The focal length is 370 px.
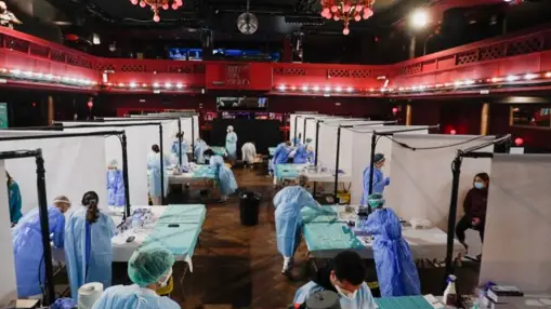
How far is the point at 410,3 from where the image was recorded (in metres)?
13.8

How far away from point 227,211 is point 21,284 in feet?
18.0

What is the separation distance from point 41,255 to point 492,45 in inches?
428

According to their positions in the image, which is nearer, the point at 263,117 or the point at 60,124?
the point at 60,124

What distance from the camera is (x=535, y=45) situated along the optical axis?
8634 mm

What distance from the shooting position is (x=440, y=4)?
12833mm

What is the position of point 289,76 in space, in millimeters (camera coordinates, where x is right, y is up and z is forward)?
(616, 3535, 17029)

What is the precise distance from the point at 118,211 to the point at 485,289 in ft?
18.1

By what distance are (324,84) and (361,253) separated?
13.1 meters

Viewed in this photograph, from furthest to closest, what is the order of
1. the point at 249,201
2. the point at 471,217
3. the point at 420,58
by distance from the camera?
the point at 420,58 → the point at 249,201 → the point at 471,217

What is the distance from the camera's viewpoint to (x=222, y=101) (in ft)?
58.8

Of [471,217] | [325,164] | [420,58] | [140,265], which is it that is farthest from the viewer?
[420,58]

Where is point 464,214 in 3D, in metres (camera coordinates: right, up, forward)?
(3.12, -1.00, 6.23)

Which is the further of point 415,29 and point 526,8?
point 415,29

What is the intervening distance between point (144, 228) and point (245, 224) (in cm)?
322

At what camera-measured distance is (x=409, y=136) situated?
5915 mm

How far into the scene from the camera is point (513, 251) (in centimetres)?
383

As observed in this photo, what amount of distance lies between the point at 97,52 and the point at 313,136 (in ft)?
42.2

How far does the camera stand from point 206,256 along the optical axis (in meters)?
6.63

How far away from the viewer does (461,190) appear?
6.23 m

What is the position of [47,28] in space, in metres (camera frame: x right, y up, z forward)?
(-9.12, 5.02, 14.78)

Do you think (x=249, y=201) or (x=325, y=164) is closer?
(x=249, y=201)

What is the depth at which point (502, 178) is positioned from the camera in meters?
3.77
